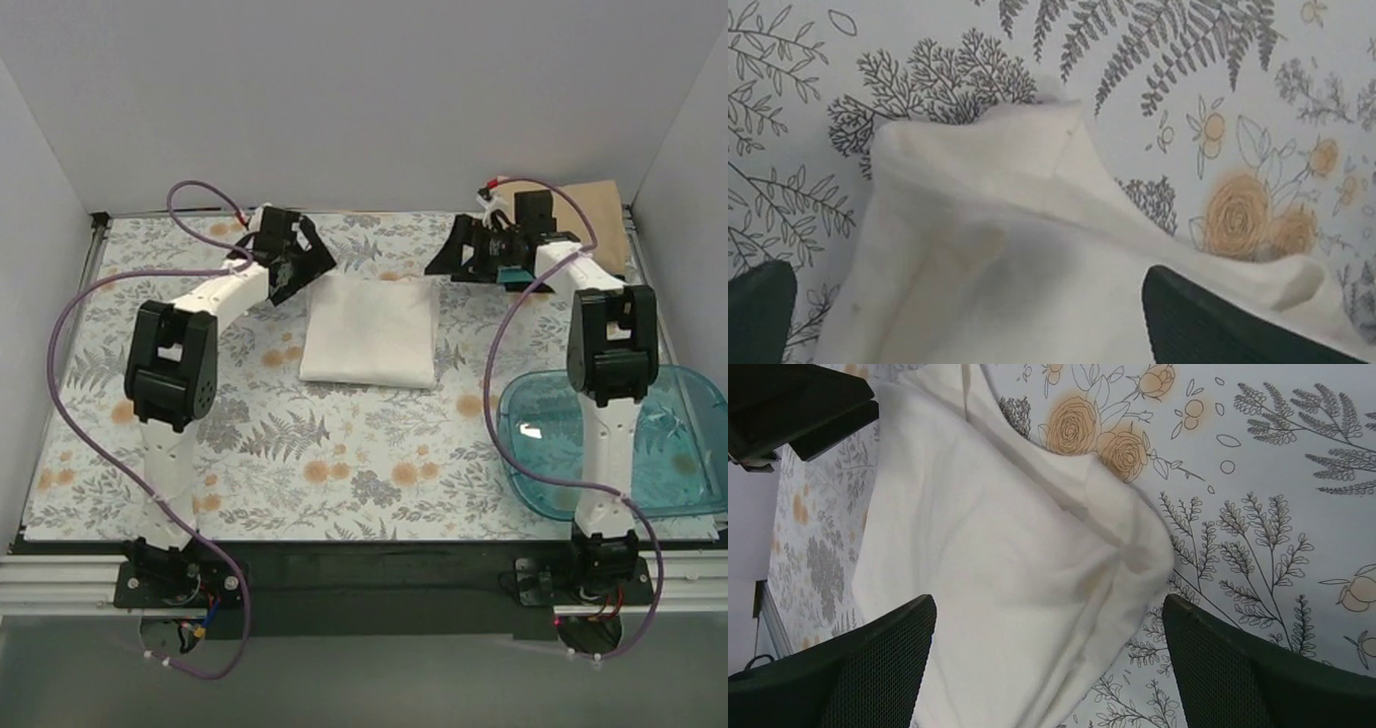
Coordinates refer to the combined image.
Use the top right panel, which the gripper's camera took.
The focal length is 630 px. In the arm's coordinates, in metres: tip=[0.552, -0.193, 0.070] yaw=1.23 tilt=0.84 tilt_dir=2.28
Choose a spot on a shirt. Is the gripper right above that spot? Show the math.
Shirt: pixel (997, 358)
Going straight down, the gripper lands at: (905, 248)
Gap right in the picture ≈ 0.021 m
Gap up in the picture ≈ -0.032 m
Picture right, in the arm's axes = (cos(yaw), sin(yaw)) = (cos(1.23), sin(1.23)) = (0.334, 0.942)
Picture up, in the arm's axes = (-sin(yaw), cos(yaw)) = (-0.942, 0.334)
Move = gap right * picture right + gap up * picture up = 0.021 * (0.334, 0.942) + (-0.032) * (-0.942, 0.334) = (0.037, 0.009) m
Goal = tip + move = (0.552, -0.193) + (0.037, 0.009) = (0.589, -0.184) m
Distance to move = sqrt(0.037^2 + 0.009^2) = 0.038 m
Lined up (within 0.02 m)? 0.038 >= 0.02, so no
